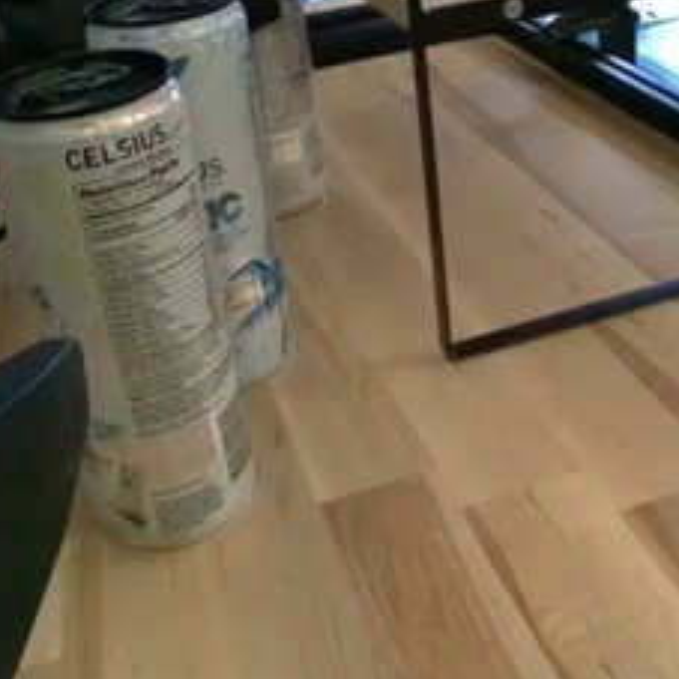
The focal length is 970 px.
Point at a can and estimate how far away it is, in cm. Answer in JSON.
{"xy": [85, 115], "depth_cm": 25.3}
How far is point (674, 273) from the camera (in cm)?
44.2
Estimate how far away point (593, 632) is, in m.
0.278
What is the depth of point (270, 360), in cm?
40.2
